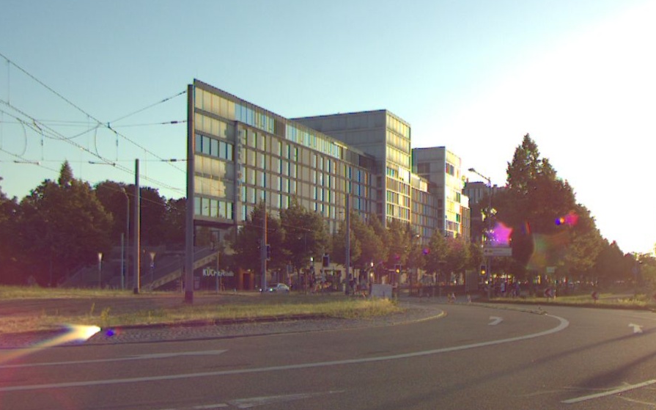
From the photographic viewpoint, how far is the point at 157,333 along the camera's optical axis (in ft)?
46.4

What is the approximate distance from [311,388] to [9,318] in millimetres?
11067

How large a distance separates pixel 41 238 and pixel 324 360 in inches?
2527

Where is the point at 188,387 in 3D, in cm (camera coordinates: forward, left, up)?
(837, 164, -207)

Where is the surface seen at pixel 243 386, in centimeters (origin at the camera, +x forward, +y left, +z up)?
(853, 101, -208)

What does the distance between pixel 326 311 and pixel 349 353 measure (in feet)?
29.3

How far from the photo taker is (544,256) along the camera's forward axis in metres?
65.9

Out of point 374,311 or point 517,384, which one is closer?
point 517,384

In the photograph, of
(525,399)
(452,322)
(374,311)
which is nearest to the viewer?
(525,399)

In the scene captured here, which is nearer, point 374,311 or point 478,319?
point 478,319

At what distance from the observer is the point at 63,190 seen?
234ft

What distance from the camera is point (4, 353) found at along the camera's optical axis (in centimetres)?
1093

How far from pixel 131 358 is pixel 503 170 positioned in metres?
64.3

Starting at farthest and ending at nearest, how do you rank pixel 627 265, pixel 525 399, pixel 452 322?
pixel 627 265
pixel 452 322
pixel 525 399

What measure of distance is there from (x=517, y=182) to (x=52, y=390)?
65579 millimetres

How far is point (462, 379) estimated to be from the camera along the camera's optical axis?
9.28 m

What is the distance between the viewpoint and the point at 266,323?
16.5m

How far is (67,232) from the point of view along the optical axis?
231 ft

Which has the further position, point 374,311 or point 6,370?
point 374,311

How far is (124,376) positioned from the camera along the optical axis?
9.02 metres

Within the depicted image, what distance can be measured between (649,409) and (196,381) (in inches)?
206

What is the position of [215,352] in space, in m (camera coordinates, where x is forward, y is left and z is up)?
(11.59, 1.83, -2.30)

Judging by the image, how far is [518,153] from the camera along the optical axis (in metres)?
69.7
